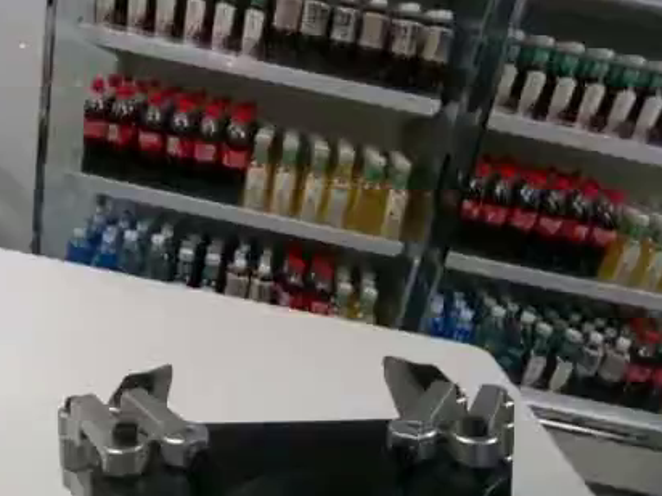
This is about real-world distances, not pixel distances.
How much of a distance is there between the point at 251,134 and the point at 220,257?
33.4cm

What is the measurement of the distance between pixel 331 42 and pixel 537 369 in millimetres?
1025

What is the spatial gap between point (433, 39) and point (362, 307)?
683 millimetres

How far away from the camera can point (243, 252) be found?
4.795 ft

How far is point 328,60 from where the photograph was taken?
1.322 metres

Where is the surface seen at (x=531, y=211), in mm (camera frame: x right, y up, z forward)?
(502, 93, 1420)

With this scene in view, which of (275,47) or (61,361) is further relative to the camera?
(275,47)

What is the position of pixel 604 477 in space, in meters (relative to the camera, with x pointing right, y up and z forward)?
(0.735, -0.622, 1.503)

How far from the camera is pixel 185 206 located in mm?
1314

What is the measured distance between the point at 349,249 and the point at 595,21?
877 millimetres

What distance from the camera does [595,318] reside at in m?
1.652

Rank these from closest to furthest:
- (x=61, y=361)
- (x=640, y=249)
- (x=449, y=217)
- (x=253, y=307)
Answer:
1. (x=61, y=361)
2. (x=253, y=307)
3. (x=449, y=217)
4. (x=640, y=249)

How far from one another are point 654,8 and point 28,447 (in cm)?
153.0

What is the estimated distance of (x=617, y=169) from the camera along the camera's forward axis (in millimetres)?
1724

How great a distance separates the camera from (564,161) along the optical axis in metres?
1.687

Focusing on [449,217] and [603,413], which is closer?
[449,217]

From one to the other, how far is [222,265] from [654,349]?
1205 mm

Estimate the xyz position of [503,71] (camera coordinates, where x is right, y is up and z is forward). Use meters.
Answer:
(0.367, 0.379, 1.202)

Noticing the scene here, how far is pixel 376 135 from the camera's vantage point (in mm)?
1672

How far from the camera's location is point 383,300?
147.5 centimetres

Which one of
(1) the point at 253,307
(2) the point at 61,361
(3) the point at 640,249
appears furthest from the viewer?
(3) the point at 640,249

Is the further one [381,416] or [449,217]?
[449,217]

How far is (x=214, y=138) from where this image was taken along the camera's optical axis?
1.314m
